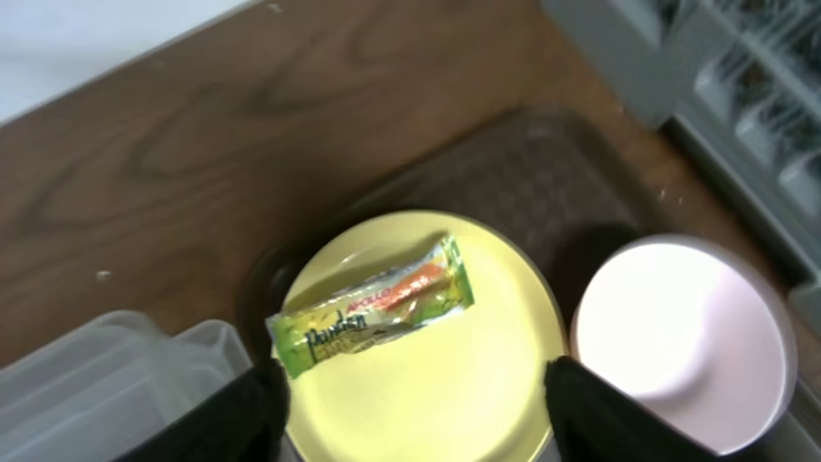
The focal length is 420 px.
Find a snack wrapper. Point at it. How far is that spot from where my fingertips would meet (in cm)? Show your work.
Where the fingertips would meet: at (409, 379), depth ≈ 9.5 cm
Snack wrapper: at (375, 312), depth ≈ 28.0 cm
Ahead = object depth − fingertip depth = 28.0 − 9.5 = 18.5 cm
Right of the fingertips ≈ -2.5 cm
Down from the fingertips ≈ 2.0 cm
Straight-line distance = √(ahead² + right² + down²) = √(18.5² + (-2.5)² + 2.0²) = 18.8 cm
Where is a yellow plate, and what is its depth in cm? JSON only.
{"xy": [434, 397], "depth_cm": 27.5}
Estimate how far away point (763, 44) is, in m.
0.236
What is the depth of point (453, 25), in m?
0.367
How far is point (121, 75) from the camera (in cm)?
35.4
